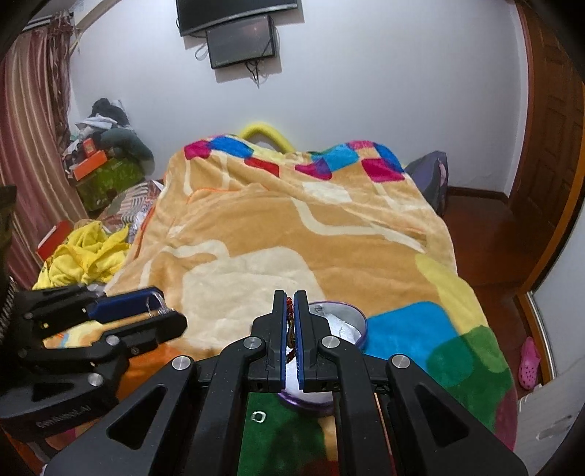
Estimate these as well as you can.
The camera depth at the spot at 202,134 is 54 inches.
From the lens, the spot at 197,81 is about 44 inches away.
The estimated distance from the spot at 197,81 to the spot at 340,94 is 36 inches.
The z-distance from the camera to the spot at 340,94 is 43 inches.
In camera coordinates, the spot at 97,260 has a depth of 17 inches.
